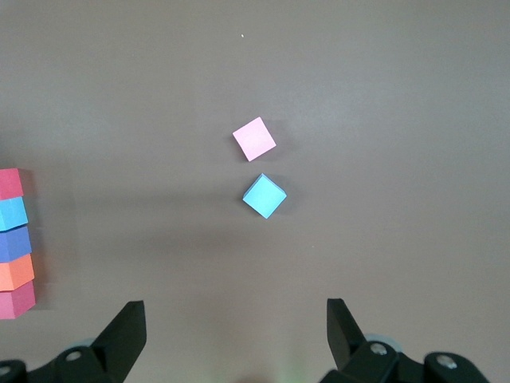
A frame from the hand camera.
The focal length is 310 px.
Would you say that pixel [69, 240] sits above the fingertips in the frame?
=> Yes.
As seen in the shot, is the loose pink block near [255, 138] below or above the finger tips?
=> In the shot, the loose pink block near [255, 138] is above the finger tips.
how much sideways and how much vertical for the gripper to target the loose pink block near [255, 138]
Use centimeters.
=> Shift 1.2 cm right and 11.2 cm up.
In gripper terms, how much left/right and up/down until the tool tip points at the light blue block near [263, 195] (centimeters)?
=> 2.7 cm right and 0.4 cm up.
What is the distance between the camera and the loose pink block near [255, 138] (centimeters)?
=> I'd say 57.2 cm.
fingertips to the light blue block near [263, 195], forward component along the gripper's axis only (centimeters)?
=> Something like 42.8 cm.
